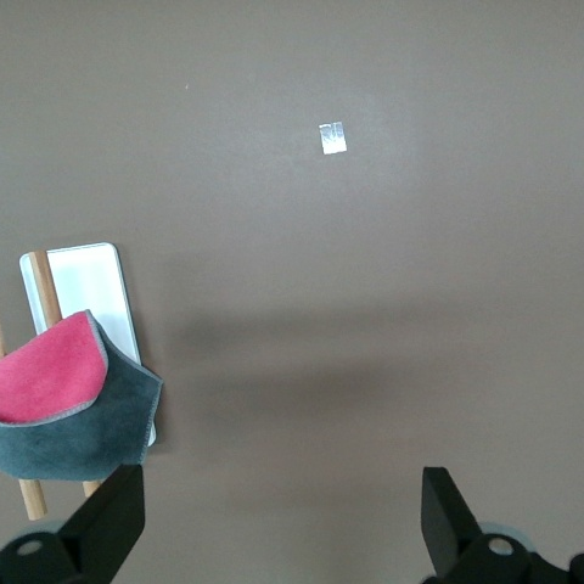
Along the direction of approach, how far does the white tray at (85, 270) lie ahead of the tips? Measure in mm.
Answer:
363 millimetres
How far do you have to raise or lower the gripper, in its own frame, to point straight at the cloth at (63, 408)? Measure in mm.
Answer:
61 millimetres down
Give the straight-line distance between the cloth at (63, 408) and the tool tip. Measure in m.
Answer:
0.342 metres
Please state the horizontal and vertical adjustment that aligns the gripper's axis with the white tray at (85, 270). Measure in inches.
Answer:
9.6 inches to the left; 2.4 inches up
